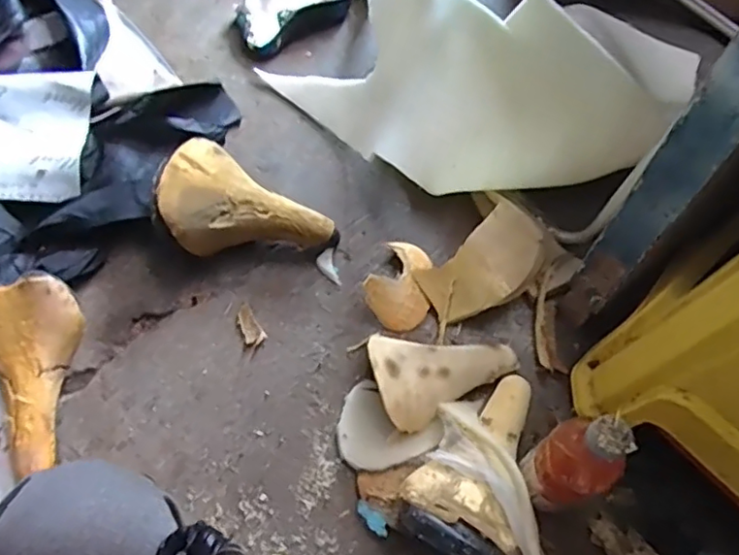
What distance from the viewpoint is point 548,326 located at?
76.8 centimetres

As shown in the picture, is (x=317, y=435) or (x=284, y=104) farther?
(x=284, y=104)

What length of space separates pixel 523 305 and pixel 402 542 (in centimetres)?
33.0

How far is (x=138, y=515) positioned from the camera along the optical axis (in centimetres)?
33.6

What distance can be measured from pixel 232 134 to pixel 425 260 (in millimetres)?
363

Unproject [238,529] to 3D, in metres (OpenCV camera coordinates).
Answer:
(-0.147, 0.281, 0.664)

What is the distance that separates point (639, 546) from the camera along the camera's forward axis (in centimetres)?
65.3

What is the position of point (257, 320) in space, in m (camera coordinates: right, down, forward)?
(-0.144, 0.056, 0.766)

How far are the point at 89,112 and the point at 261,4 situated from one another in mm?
349

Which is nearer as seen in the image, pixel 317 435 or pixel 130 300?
pixel 317 435

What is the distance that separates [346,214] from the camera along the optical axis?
0.85 meters

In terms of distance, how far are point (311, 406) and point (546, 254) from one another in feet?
1.20

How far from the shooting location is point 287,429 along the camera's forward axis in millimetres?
712

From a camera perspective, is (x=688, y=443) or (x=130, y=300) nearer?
(x=688, y=443)

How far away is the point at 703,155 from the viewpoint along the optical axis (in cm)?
49.7

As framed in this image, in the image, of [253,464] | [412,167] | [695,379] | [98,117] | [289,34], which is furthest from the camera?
[289,34]

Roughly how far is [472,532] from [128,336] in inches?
19.05

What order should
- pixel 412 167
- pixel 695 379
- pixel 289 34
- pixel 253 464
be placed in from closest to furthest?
pixel 695 379 → pixel 253 464 → pixel 412 167 → pixel 289 34

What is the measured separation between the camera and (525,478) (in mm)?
618

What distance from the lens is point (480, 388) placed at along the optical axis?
723 mm

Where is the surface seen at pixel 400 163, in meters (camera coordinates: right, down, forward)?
(0.040, -0.150, 0.784)

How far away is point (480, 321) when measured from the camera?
2.559ft

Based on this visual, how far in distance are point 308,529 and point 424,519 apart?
14.9 centimetres
